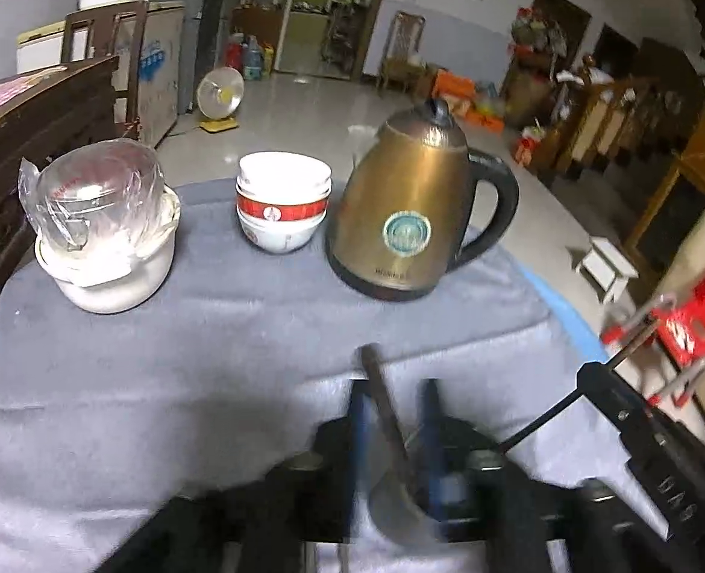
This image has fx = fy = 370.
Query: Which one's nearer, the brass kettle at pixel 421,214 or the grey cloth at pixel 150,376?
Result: The grey cloth.
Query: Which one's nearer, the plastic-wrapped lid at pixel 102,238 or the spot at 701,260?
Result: The plastic-wrapped lid at pixel 102,238.
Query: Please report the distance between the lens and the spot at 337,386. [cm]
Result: About 35.8 cm.
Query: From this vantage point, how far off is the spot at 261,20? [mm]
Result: About 3454 mm.
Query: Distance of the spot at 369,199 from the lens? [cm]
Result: About 40.1 cm.
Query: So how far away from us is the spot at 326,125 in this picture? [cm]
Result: About 269.2 cm.
